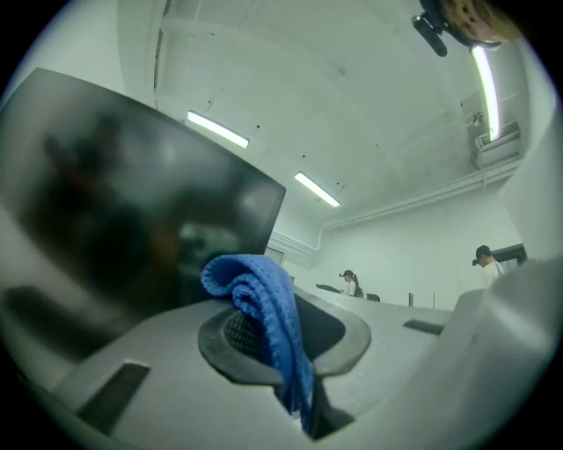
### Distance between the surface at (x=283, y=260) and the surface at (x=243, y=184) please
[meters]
3.768

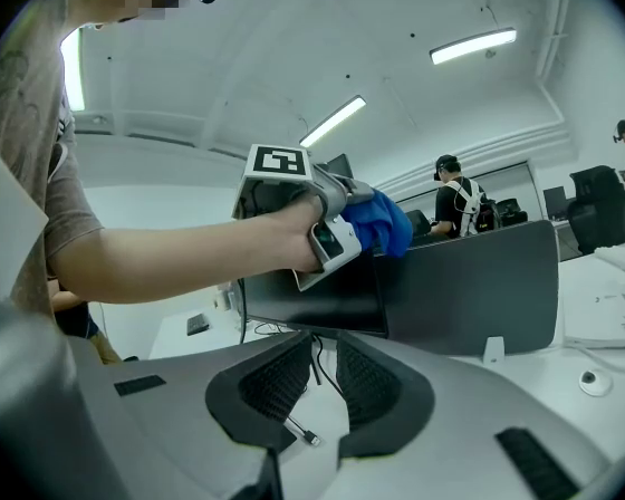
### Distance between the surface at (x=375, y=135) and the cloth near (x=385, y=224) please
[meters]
3.635

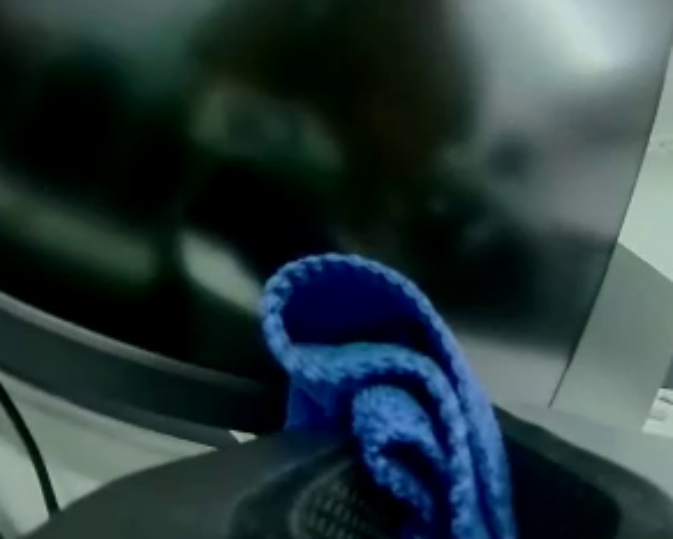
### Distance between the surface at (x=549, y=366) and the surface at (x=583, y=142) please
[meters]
0.113

